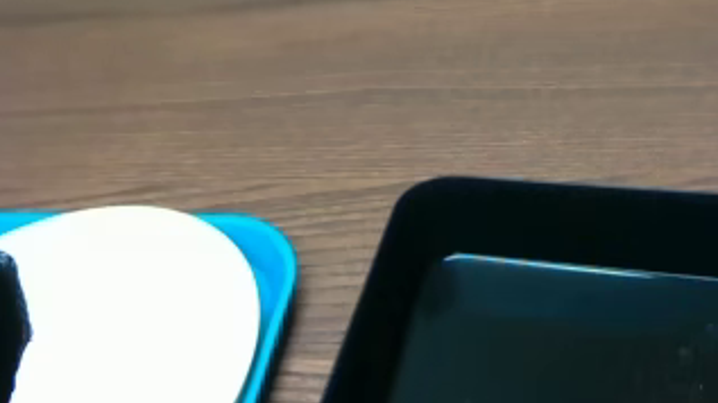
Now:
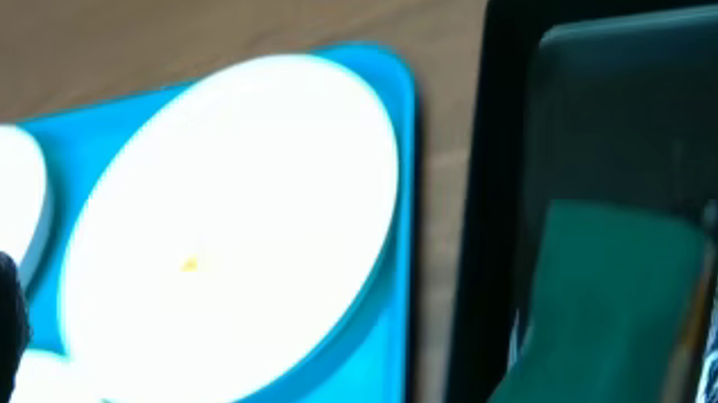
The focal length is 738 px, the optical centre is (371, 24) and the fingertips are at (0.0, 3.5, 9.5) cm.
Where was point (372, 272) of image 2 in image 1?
out of view
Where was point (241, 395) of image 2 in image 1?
out of view
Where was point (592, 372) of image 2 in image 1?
out of view
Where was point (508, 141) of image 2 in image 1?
[382, 356]
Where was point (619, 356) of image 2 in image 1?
out of view
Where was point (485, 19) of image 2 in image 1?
[389, 222]
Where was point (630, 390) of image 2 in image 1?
out of view
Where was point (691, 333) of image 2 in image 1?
out of view
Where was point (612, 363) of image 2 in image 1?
out of view
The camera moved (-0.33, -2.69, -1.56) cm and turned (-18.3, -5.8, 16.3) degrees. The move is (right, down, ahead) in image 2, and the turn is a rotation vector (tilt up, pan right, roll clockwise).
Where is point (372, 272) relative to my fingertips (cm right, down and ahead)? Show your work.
Same point in image 1: out of view, so can't triangulate
Estimated depth ≈ 31.1 cm
Right of the camera = (x − centre x) × depth / focal length = (372 − 371) × 31.1 / 738 = 0.0 cm
Down from the camera = (y − centre y) × depth / focal length = (272 − 24) × 31.1 / 738 = 10.5 cm
Offset = (right, down, depth) − fingertips = (0.0, 10.5, 31.1) − (0.0, 3.5, 9.5) = (0.0, 7.0, 21.6) cm
Is that point where the fingertips would close? no
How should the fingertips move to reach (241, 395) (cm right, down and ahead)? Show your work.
Same point in image 1: out of view, so can't triangulate
Estimated depth ≈ 30.3 cm
Right of the camera ≈ -5.4 cm
Down from the camera ≈ 15.4 cm
Offset = (right, down, depth) − fingertips = (-5.4, 15.4, 30.3) − (0.0, 3.5, 9.5) = (-5.4, 11.9, 20.8) cm
Is that point where the fingertips would close? no
